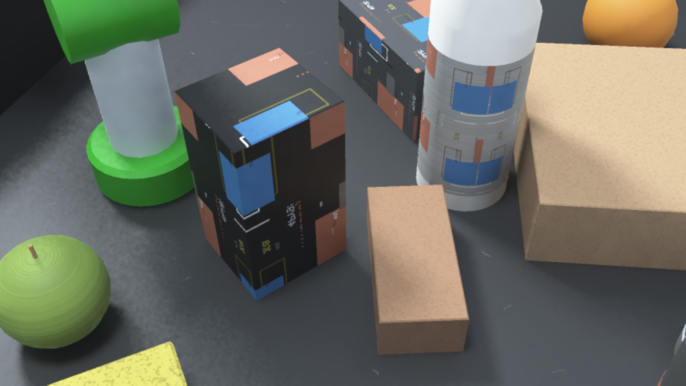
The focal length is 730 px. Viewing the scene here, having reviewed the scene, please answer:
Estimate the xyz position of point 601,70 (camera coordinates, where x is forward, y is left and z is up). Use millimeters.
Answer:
(545, -193, 92)

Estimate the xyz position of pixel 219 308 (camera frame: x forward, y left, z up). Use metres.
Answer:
(0.461, 0.078, -0.073)

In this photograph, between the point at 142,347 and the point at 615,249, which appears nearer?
the point at 142,347

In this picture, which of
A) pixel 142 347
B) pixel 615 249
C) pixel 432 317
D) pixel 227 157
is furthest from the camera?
pixel 615 249

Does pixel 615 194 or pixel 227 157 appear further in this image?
pixel 615 194

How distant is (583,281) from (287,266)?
192 mm

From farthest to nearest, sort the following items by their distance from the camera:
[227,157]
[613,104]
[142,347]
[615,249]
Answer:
[613,104] > [615,249] > [142,347] > [227,157]

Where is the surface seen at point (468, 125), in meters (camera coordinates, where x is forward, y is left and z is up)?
(0.464, -0.080, 0.043)

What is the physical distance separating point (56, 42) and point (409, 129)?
1.069 ft

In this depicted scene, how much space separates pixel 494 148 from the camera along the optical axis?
47.9 centimetres

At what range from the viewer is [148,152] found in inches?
20.04

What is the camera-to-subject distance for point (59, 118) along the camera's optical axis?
0.60 meters

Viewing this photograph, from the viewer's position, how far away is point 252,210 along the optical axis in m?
0.41

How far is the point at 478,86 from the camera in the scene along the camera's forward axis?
44.2cm

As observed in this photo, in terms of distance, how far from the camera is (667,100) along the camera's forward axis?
20.39 inches

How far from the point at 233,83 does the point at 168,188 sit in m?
0.13

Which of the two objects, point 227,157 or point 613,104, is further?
point 613,104

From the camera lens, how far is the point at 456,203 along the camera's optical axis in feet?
1.69

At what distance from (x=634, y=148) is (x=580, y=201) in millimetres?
67

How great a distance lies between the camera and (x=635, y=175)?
1.523ft

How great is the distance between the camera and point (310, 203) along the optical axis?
439 mm

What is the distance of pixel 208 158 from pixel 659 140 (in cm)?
29.7

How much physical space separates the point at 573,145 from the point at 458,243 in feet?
0.33
